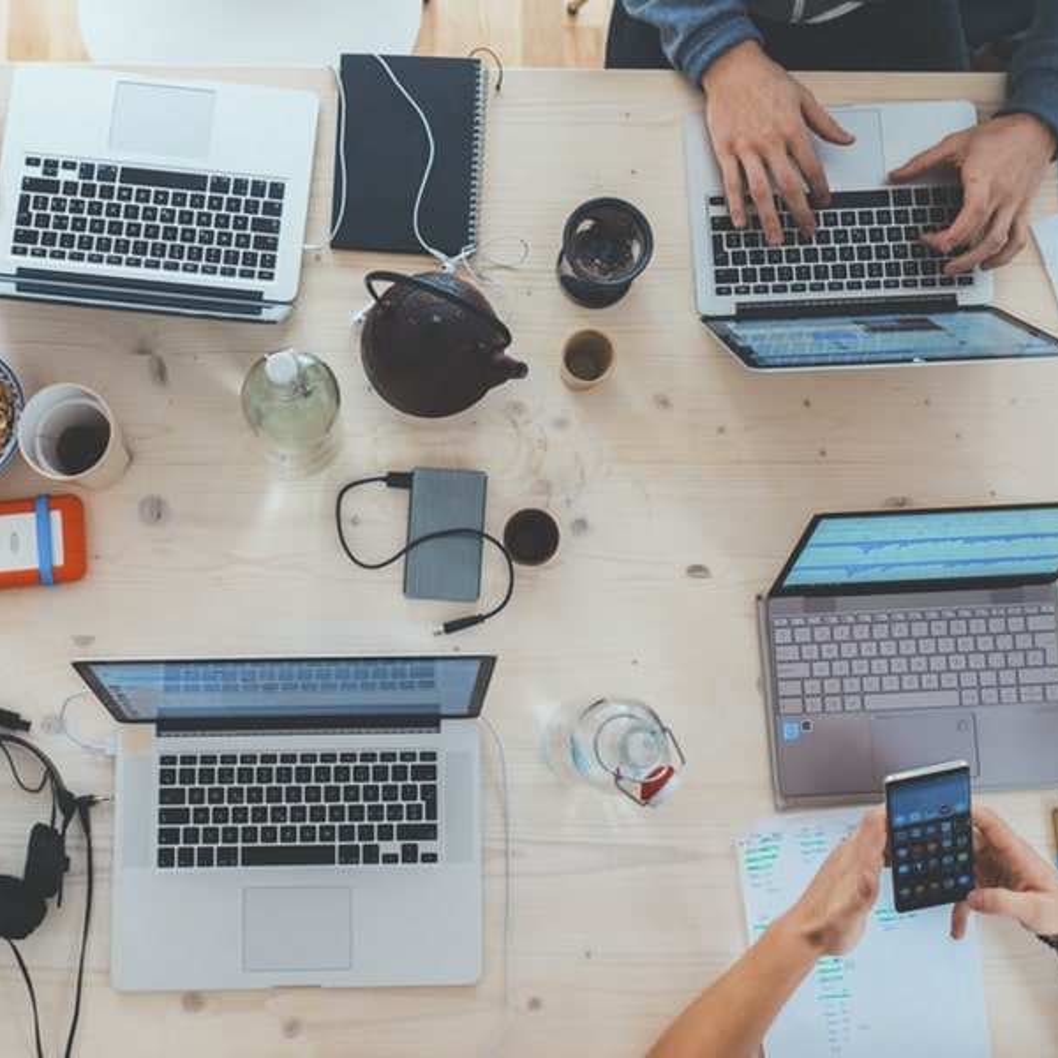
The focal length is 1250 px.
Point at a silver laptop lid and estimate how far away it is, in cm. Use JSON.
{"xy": [288, 690], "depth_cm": 113.9}
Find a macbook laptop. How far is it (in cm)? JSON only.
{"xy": [297, 820], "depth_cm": 119.7}
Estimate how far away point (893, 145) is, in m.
1.306
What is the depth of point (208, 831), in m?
1.196
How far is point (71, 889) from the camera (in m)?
1.197
